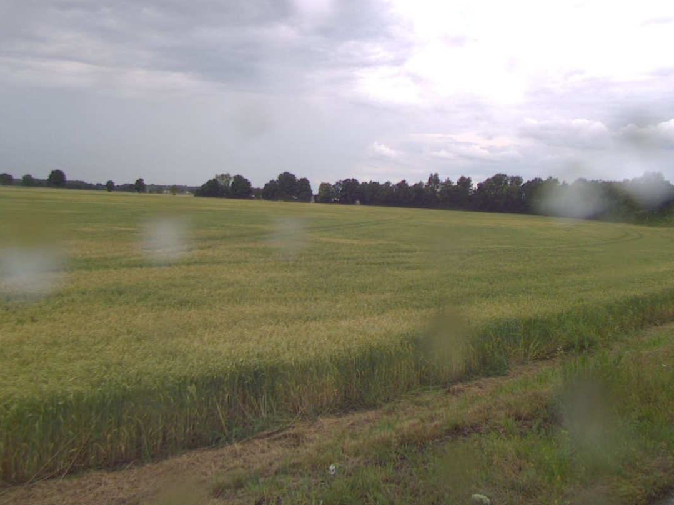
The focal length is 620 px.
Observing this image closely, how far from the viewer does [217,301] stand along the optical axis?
1235cm

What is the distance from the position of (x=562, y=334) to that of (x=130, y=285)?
9223mm

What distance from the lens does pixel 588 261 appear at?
1127 inches

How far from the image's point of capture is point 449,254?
94.6 feet

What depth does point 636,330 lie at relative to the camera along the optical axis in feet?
40.3

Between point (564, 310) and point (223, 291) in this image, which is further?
point (223, 291)

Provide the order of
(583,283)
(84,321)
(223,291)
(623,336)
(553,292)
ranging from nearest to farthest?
1. (84,321)
2. (623,336)
3. (223,291)
4. (553,292)
5. (583,283)

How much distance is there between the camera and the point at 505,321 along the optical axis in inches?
419

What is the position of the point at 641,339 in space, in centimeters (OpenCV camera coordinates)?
(508, 140, 1061)

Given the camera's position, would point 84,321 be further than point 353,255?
No

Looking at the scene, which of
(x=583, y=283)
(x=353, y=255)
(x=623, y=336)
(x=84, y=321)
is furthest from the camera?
(x=353, y=255)

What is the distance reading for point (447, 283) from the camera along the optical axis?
56.8 ft

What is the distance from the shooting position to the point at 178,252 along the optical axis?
79.2ft

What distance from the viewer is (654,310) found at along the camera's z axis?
1484 centimetres

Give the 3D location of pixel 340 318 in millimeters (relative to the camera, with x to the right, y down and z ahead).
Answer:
(52, 1139, 11378)

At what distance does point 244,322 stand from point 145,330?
5.56 feet

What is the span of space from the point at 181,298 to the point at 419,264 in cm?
1136

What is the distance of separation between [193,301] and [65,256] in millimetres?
10352

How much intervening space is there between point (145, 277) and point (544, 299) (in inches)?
393

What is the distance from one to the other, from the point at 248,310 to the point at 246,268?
8235mm

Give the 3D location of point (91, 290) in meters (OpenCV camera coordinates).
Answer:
(-5.28, 0.78, 13.22)

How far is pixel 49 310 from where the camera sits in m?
10.6

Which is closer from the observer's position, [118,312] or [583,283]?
[118,312]
